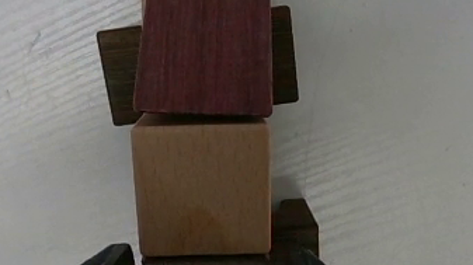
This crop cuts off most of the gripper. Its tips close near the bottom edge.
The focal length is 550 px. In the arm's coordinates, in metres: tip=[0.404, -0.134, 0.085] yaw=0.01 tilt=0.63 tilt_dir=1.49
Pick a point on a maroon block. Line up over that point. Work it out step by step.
Maroon block: pixel (204, 58)
Spot straight below the gripper: (208, 258)
Offset right in the picture ≈ -0.001 m
Offset up in the picture ≈ 0.053 m
Picture right, in the arm's axes = (cos(yaw), sin(yaw)) = (cos(0.01), sin(0.01)) = (1.000, 0.010)
Picture up, in the arm's axes = (-sin(yaw), cos(yaw)) = (-0.010, 1.000)
Move = offset right · picture right + offset up · picture up = -0.001 · (1.000, 0.010) + 0.053 · (-0.010, 1.000) = (-0.002, 0.053) m
New position = tip + move = (0.404, -0.134) + (-0.002, 0.053) = (0.402, -0.081) m
Length of the move = √((-0.002)² + 0.053²) = 0.053 m
Already lined up (within 0.02 m)? 0.053 ≥ 0.02, so no
